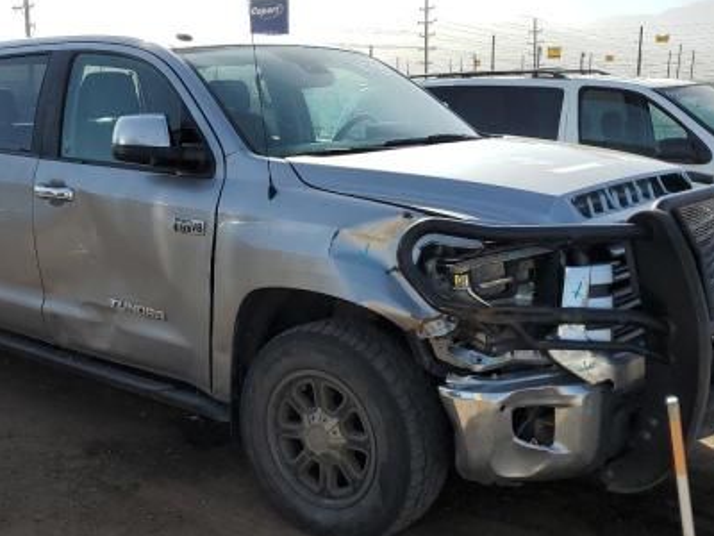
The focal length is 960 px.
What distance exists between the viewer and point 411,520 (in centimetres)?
353

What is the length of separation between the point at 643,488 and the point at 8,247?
10.6 ft

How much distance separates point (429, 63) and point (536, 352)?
3434cm

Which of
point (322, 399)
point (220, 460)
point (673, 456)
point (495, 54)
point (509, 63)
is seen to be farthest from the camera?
point (509, 63)

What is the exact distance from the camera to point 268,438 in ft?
12.5

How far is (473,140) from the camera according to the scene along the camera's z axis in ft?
15.0

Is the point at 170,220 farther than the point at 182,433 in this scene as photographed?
No

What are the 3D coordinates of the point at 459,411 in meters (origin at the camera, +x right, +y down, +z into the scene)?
(0.34, 0.48, 3.24)

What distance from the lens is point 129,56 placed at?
439cm

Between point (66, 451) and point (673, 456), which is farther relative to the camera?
point (66, 451)

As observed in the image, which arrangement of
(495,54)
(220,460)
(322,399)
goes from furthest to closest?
(495,54) > (220,460) > (322,399)

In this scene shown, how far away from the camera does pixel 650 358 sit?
323 centimetres

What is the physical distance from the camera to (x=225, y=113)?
404 cm

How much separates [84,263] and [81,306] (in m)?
0.23

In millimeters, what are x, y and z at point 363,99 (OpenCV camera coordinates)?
(27, -804, 4635)

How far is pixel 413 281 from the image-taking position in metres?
3.19

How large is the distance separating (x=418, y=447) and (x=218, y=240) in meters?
1.17

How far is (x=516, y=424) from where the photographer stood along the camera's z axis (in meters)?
3.28

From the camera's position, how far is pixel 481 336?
324cm

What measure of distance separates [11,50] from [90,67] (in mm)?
725

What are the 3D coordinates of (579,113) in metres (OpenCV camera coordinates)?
(1.83, -1.27, 8.16)

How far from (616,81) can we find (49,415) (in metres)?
5.41

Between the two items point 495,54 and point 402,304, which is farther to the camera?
point 495,54
